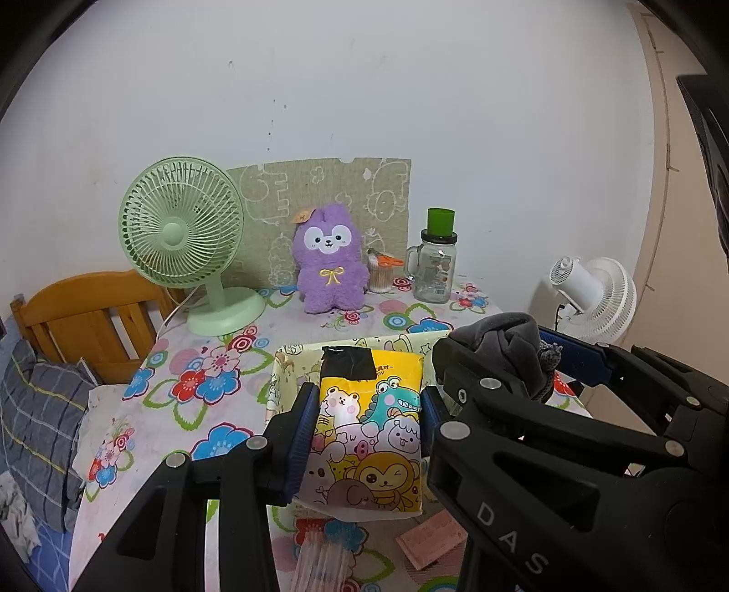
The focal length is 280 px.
Which of the point at (180, 225) and the point at (403, 189) is the camera farther from? Return JSON.
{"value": "point at (403, 189)"}

Nearer to camera: the point at (471, 354), or the point at (386, 142)? Return JSON.
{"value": "point at (471, 354)"}

Need depth of the point at (499, 356) from the camera. Measure in cm. Return JSON.
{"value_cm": 10.0}

Find the distance between the point at (552, 154) and the point at (499, 356). Measure in cm. Return JSON.
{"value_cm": 80.0}

I want to know how far the point at (137, 342) is from the camera. Measure in cm. Return JSON.
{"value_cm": 59.8}

So how far away from us is the point at (552, 154) in this picture, in cm? Return JSON.
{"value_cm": 55.1}

